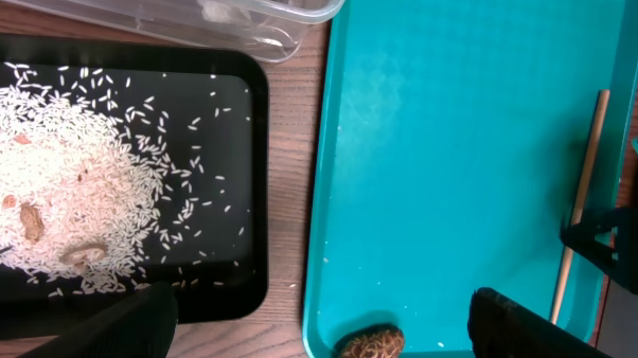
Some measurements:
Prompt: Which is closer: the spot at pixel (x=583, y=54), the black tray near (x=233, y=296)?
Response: black tray near (x=233, y=296)

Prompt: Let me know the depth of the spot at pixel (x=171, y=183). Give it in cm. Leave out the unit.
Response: 25.9

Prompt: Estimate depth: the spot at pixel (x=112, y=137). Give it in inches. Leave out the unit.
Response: 9.7

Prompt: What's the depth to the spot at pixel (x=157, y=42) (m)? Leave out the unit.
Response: 0.248

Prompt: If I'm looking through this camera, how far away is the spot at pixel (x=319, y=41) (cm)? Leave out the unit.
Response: 27.4

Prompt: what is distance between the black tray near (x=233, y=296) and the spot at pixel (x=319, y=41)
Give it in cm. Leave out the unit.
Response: 21.3

